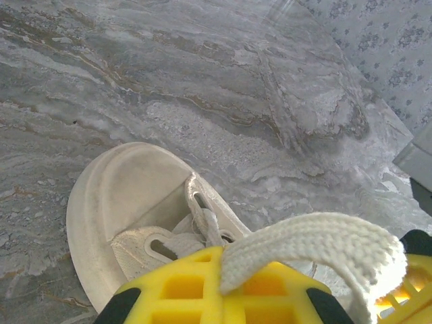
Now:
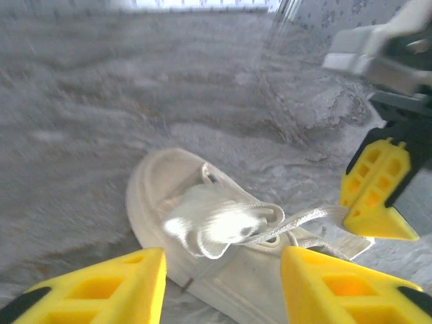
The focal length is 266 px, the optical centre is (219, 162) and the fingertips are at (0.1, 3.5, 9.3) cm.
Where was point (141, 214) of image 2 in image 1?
[87, 245]
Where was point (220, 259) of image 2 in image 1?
out of view
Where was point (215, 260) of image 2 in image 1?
out of view
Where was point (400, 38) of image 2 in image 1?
out of view
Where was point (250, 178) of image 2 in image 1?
[239, 190]
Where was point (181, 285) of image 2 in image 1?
out of view
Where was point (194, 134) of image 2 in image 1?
[176, 120]
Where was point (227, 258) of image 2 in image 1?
out of view
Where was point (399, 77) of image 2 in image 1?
out of view
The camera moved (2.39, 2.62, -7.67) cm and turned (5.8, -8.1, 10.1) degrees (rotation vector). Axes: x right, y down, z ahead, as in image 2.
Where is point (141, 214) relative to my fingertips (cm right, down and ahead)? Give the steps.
Match in image 1: (87, 245)
Lens distortion: small
Corrected for the turn = (87, 245) rotated by (-5.8, 8.1, -10.1) degrees = (145, 289)
Shift in y = 289 - 214 = 75 px
Pixels from centre = 289 - 162 = 127 px
Depth = (focal length * move down - pixels from centre * move ahead) / shift = (266 * 2.62 - 127 * (-7.67)) / 75 = (696.92 - (-974.09)) / 75 = 1671.01 / 75 = 22.3 cm
Right of the camera = (x - centre x) * depth / focal length = (141 - 219) * 22.3 / 266 = -6.5 cm
Down from the camera = (y - centre y) * depth / focal length = (214 - 162) * 22.3 / 266 = 4.4 cm
Offset = (right, down, depth) - fingertips = (-6.5, 4.4, 22.3) - (0.1, 3.5, 9.3) = (-6.6, 0.9, 13.0) cm
Would the fingertips close on that exact spot? no
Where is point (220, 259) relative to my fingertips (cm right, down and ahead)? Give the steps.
Match in image 1: out of view, so can't triangulate
Estimated depth ~ 19.2 cm
Right of the camera = (x - centre x) * depth / focal length = (220 - 219) * 19.2 / 266 = 0.1 cm
Down from the camera = (y - centre y) * depth / focal length = (259 - 162) * 19.2 / 266 = 7.0 cm
Offset = (right, down, depth) - fingertips = (0.1, 7.0, 19.2) - (0.1, 3.5, 9.3) = (0.0, 3.5, 9.9) cm
Would the fingertips close on that exact spot? no
